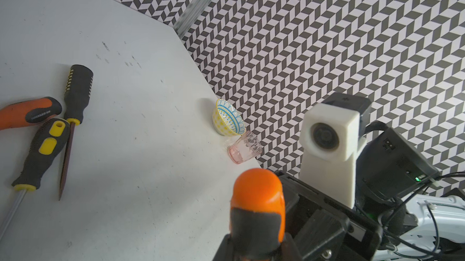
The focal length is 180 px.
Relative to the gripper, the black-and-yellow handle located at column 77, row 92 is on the left.
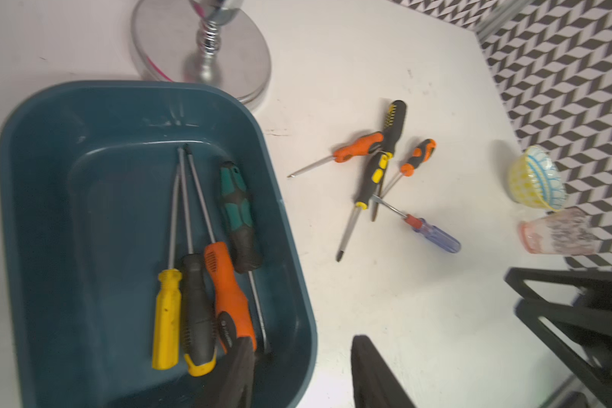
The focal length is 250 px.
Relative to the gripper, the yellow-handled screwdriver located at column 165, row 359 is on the left.
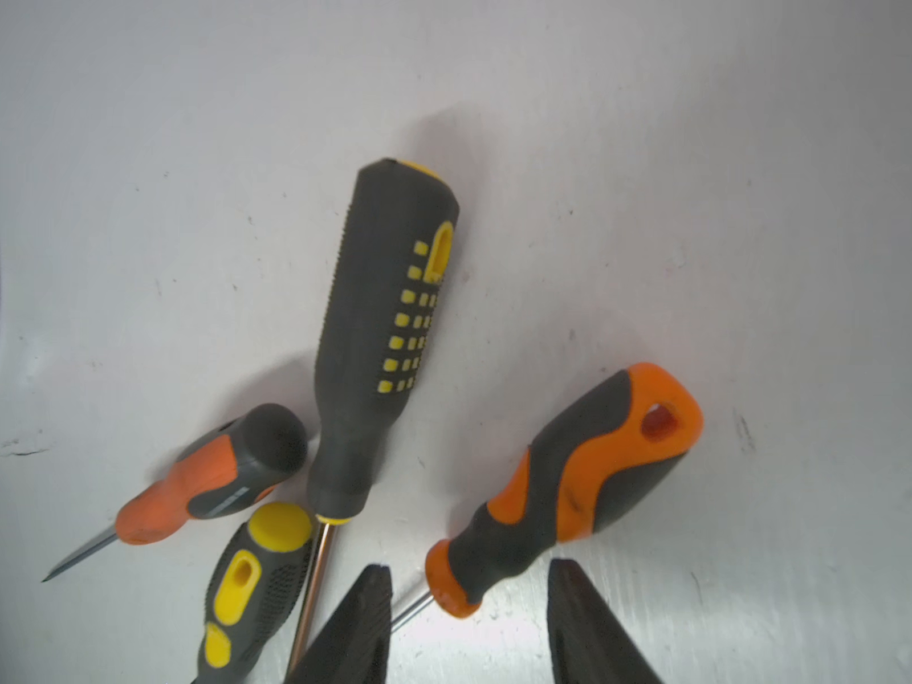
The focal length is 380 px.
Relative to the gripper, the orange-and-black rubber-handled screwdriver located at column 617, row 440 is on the right.
